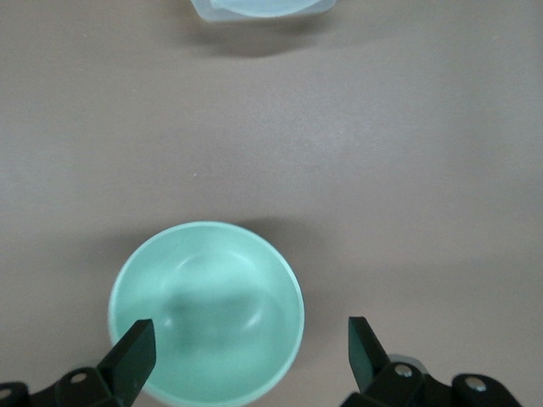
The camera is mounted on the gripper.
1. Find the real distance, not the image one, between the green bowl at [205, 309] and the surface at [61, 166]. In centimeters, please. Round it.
~17 centimeters
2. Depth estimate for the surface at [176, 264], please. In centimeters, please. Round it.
The camera is 27 centimeters from the surface at [176, 264].
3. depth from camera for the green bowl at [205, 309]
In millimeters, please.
270 millimeters from the camera.
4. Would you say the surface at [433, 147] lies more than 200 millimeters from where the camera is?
Yes
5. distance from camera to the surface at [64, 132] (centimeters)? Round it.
26 centimeters.
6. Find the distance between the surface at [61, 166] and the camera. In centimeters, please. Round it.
About 27 centimeters.
